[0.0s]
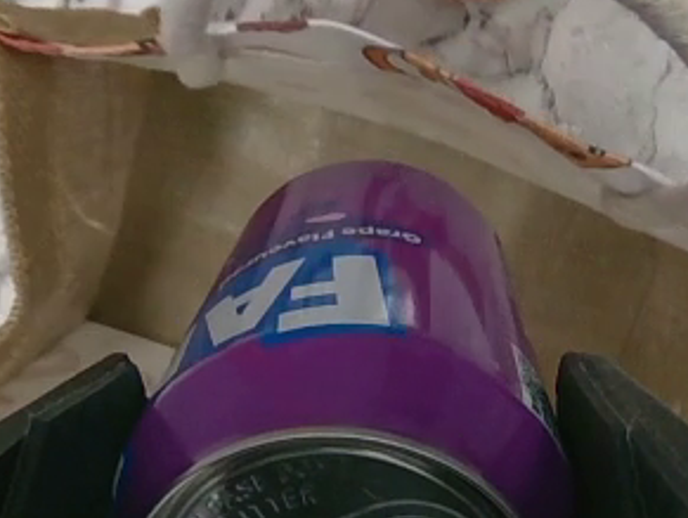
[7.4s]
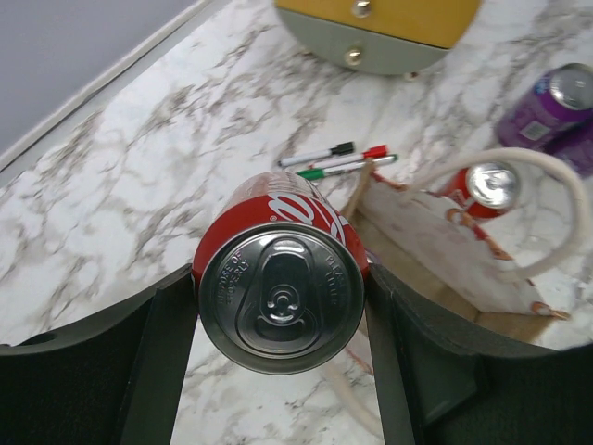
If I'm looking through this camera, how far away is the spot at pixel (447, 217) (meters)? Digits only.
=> 0.330
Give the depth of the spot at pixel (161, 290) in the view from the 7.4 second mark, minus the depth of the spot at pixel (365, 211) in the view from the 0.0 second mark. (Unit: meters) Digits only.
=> -0.041
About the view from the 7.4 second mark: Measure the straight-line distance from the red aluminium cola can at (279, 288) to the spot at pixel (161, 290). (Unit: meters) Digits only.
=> 0.036
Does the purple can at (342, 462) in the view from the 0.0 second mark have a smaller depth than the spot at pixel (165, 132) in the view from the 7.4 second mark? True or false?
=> True
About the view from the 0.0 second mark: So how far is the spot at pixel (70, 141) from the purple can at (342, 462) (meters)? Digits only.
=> 0.184
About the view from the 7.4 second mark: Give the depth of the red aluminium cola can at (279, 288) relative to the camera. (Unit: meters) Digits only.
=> 0.119
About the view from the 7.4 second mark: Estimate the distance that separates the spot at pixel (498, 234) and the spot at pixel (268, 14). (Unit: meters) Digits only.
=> 0.455
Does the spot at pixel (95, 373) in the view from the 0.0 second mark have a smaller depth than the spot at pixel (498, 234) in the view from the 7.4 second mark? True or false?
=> True
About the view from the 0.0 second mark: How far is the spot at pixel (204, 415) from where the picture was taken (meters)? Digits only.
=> 0.111
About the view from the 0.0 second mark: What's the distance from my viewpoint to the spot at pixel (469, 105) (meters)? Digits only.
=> 0.220
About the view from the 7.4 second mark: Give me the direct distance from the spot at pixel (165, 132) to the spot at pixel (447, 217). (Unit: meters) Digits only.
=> 0.396
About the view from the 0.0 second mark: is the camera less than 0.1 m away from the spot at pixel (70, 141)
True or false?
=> False
